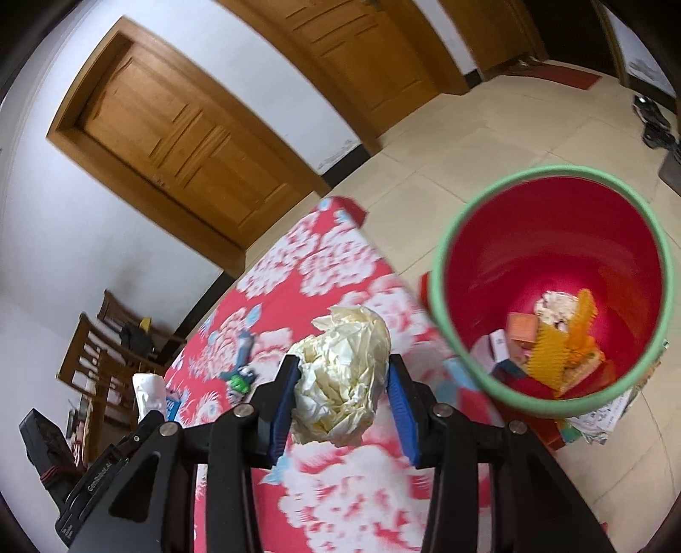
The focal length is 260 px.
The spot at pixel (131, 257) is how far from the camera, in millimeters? about 1489 mm
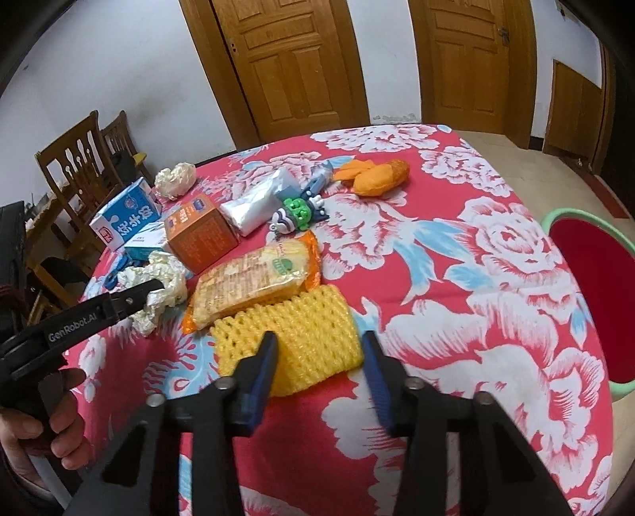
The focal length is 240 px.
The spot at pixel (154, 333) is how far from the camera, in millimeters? about 167 mm
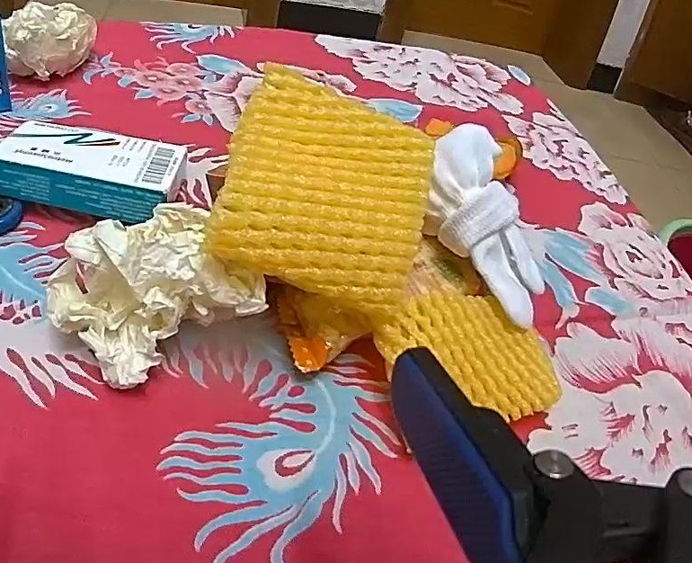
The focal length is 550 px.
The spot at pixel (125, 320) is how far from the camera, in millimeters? about 187 mm
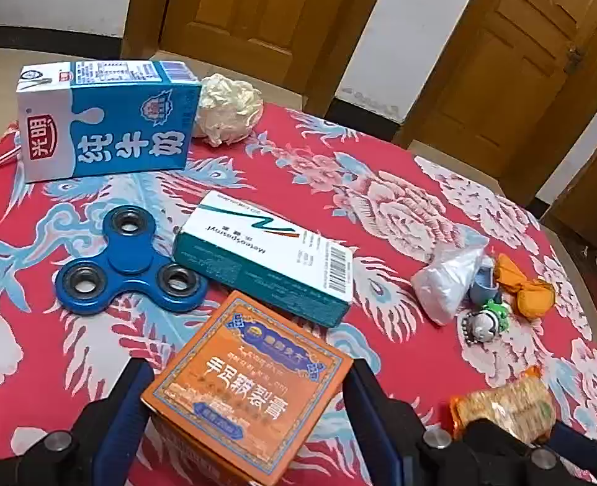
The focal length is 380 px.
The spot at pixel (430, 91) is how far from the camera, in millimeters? about 1604 mm
